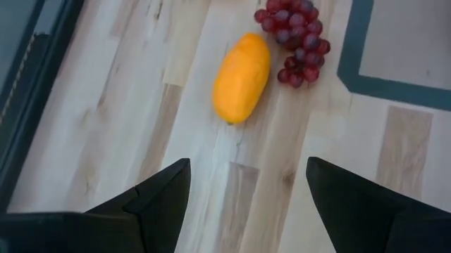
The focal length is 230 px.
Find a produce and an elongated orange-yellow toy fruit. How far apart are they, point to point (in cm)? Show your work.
Produce: at (289, 20), depth ≈ 27.5 cm
Elongated orange-yellow toy fruit: at (243, 74), depth ≈ 26.6 cm
Offset across the image ≈ 8.8 cm
Depth offset = 27.5 − 26.6 = 0.9 cm
Distance = √(offset across the image² + depth offset²) = √(8.8² + 0.9²) = 8.8 cm
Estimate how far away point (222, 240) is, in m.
0.28
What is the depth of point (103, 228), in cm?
4.5
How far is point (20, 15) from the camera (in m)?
0.40
